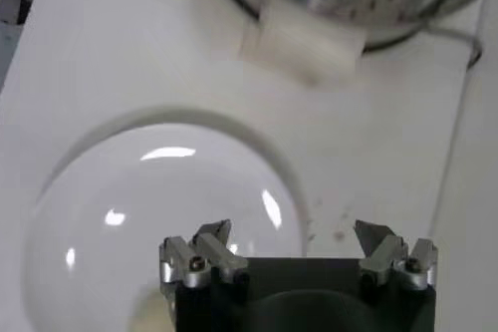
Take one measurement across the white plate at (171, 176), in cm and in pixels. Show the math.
Actual span ≈ 29.0 cm
Edges: (23, 274), (270, 168)
Span in the image = √((270 - 23)² + (274 - 168)²) = 269 px
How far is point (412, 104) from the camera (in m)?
0.50
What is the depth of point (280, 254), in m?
0.43
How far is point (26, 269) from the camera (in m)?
0.35
